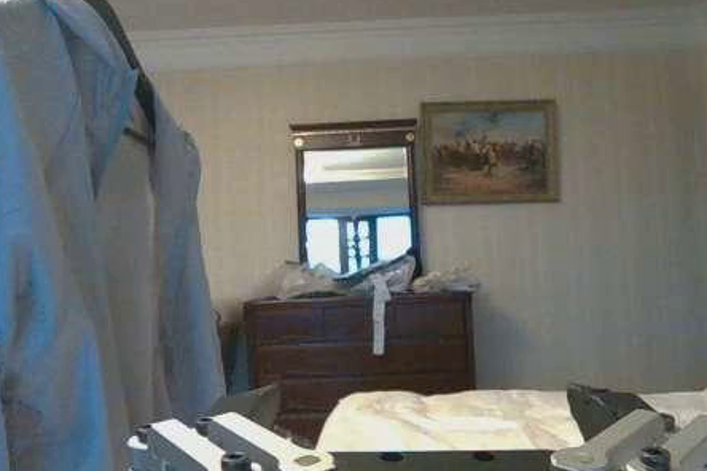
Hey, how wide's the painting at (489, 150)?
2.7 feet
Could you estimate how far the painting at (489, 150) is from the camera?
12.3 feet
